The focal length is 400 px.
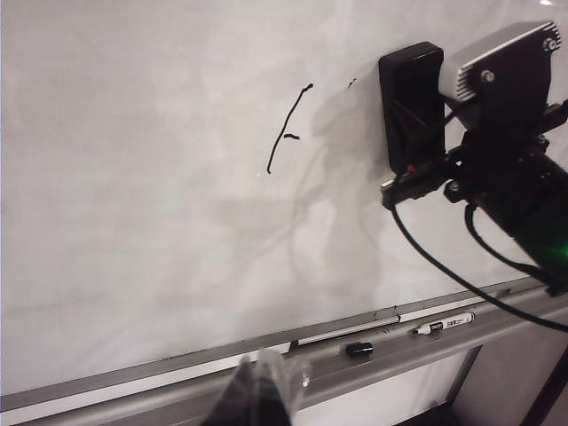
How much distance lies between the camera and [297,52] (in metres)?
0.317

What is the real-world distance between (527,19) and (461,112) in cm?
23.2

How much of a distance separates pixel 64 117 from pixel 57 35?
1.95 inches

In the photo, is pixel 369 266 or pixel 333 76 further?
pixel 369 266

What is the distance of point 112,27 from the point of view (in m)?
0.250

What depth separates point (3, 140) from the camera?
0.827ft

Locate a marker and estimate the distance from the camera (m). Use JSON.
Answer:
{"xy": [445, 322], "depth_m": 0.620}

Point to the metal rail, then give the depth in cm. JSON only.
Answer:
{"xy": [178, 374], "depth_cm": 41.9}

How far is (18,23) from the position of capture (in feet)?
0.745

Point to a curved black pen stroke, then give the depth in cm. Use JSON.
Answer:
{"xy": [283, 129], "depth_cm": 34.6}

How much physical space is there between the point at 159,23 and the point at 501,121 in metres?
0.233

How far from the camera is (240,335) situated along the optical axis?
45.1cm

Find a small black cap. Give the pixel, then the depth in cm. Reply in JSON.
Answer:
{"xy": [359, 350], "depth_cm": 53.0}

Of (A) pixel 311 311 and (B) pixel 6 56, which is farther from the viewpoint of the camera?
(A) pixel 311 311

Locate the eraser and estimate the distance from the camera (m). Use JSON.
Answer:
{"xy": [411, 107], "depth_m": 0.366}

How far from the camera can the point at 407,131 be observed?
35.2cm

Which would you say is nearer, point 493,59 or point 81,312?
point 493,59

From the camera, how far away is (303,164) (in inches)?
14.80

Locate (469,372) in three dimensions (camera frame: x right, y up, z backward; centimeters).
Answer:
(69.2, -61.4, -157.1)

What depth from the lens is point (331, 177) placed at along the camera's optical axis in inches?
15.75

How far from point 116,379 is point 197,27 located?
323 millimetres

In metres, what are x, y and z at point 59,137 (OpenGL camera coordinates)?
(-0.152, 0.051, -0.267)
